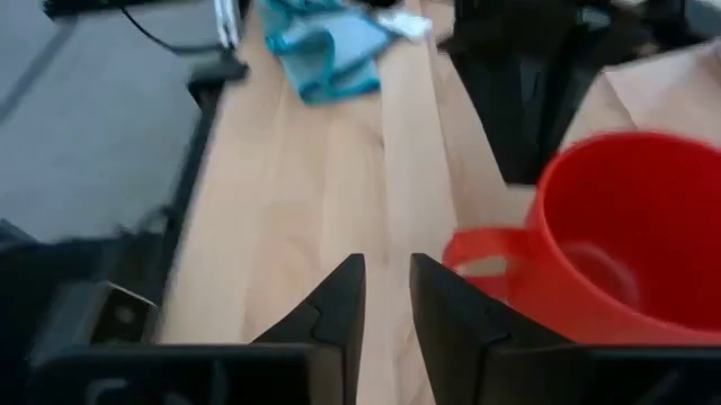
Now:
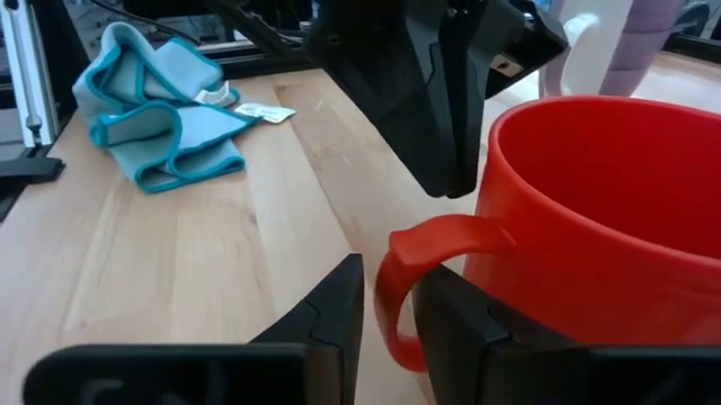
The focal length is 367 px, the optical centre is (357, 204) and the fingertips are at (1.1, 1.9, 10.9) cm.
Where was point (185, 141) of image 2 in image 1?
[337, 62]
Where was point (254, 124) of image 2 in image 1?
[394, 40]
